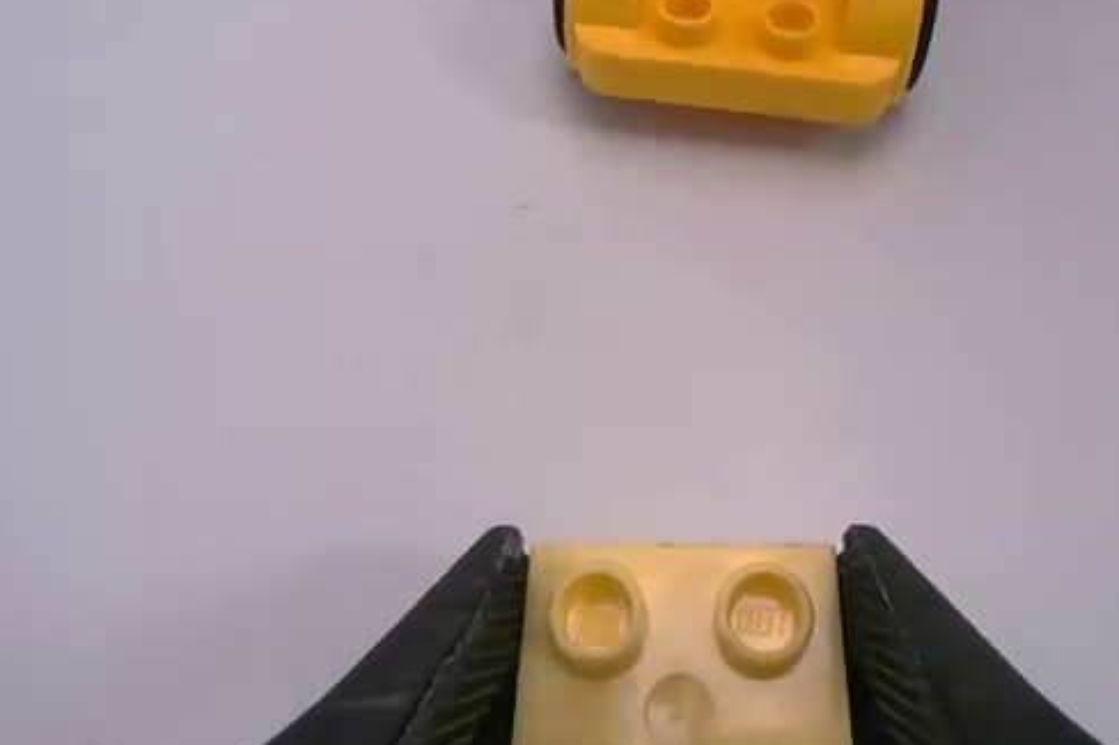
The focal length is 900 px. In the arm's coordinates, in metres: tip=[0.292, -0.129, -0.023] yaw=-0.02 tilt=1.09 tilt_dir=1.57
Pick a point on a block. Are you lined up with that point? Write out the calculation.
Block: at (682, 700)
Going straight down, the gripper lands at: (680, 576)
Gap right in the picture ≈ -0.001 m
Gap up in the picture ≈ -0.012 m
Picture right, in the arm's axes = (cos(yaw), sin(yaw)) = (cos(-0.02), sin(-0.02)) = (1.000, -0.020)
Picture up, in the arm's axes = (-sin(yaw), cos(yaw)) = (0.020, 1.000)
Move = gap right × picture right + gap up × picture up = -0.001 × (1.000, -0.020) + (-0.012) × (0.020, 1.000) = (-0.001, -0.012) m
New position = tip + move = (0.292, -0.129) + (-0.001, -0.012) = (0.291, -0.141) m
Length of the move = √((-0.001)² + (-0.012)²) = 0.012 m
Lined up (within 0.02 m)? 0.012 < 0.02, so yes
